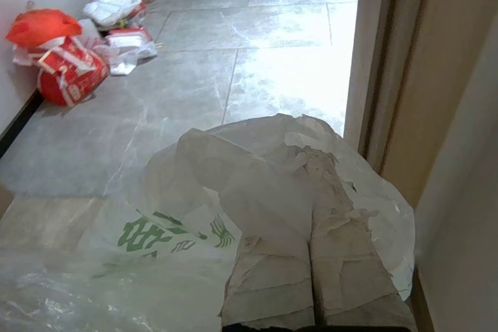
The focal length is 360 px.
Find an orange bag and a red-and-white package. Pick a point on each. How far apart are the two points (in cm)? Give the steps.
Orange bag: pixel (42, 24), depth ≈ 121.0 cm
Red-and-white package: pixel (74, 71), depth ≈ 130.4 cm
Gap in the image plane ≈ 14.5 cm
Depth gap = 130.4 - 121.0 = 9.4 cm
Straight-line distance = √(gap in the image plane² + depth gap²) = √(14.5² + 9.4²) = 17.3 cm
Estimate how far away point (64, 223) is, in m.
1.020
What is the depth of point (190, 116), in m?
1.294
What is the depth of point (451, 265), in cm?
60.4
